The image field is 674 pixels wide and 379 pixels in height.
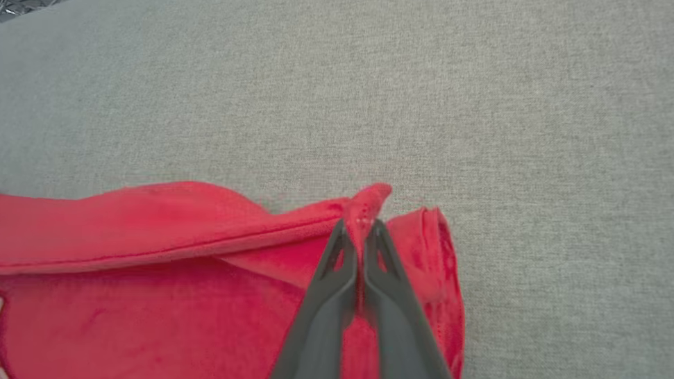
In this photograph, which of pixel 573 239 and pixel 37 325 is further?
pixel 37 325

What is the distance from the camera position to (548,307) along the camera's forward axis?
144 mm

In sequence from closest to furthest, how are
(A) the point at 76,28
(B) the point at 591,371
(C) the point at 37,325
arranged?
1. (B) the point at 591,371
2. (C) the point at 37,325
3. (A) the point at 76,28

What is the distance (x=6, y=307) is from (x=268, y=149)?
222 mm

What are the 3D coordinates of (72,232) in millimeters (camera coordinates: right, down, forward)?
(-170, 27, 219)

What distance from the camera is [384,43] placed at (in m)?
0.223

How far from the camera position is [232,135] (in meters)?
0.228

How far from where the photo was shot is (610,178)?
0.155 m

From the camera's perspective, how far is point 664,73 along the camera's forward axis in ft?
0.544

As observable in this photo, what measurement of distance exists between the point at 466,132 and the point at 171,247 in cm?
16.7

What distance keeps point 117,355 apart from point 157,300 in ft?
0.126

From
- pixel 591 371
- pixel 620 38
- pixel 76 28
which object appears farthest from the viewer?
pixel 76 28

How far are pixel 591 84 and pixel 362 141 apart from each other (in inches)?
4.93

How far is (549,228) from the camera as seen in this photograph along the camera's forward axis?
0.508ft

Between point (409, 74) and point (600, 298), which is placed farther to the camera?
point (409, 74)

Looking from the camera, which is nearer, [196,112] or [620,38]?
[620,38]

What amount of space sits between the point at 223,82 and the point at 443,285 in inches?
8.01

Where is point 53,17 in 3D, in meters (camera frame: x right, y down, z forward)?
(-0.331, -0.202, 0.396)

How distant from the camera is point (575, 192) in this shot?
15.7cm

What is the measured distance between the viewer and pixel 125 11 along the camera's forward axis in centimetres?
34.2

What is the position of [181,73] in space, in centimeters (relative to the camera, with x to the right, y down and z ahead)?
(-12.1, -9.0, 26.8)

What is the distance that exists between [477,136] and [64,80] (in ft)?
1.202

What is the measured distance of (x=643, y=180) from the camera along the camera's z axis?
0.151 metres
